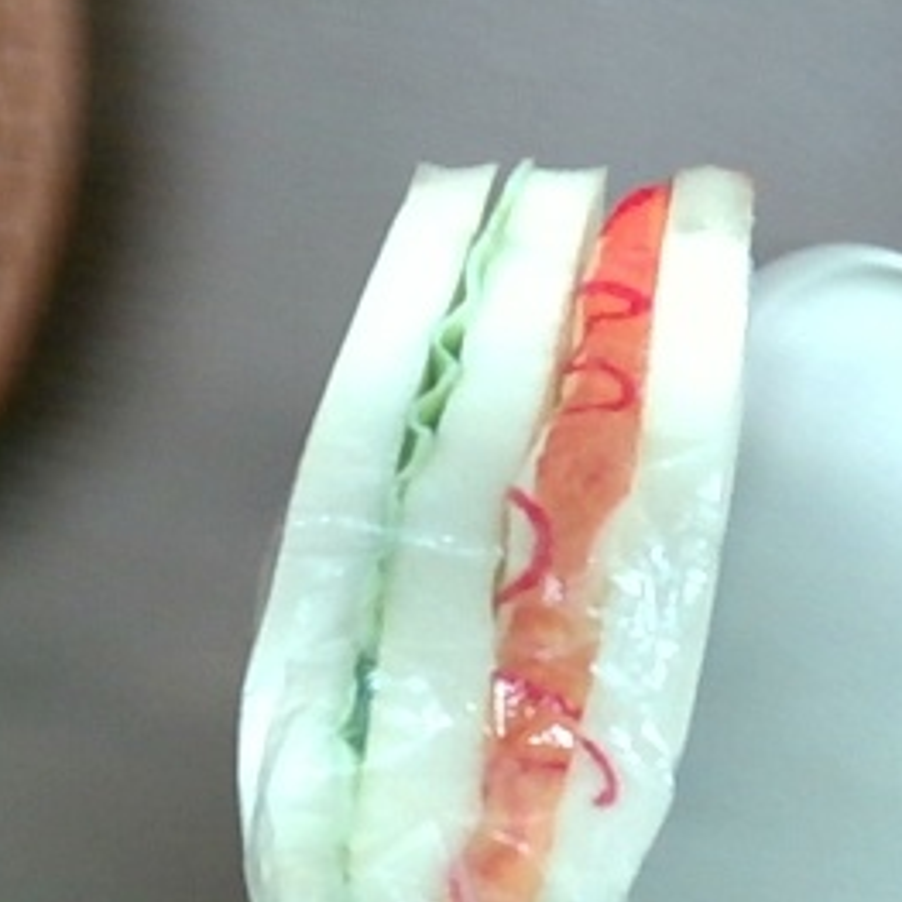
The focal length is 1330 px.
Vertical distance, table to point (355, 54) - 0mm
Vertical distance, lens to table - 323mm
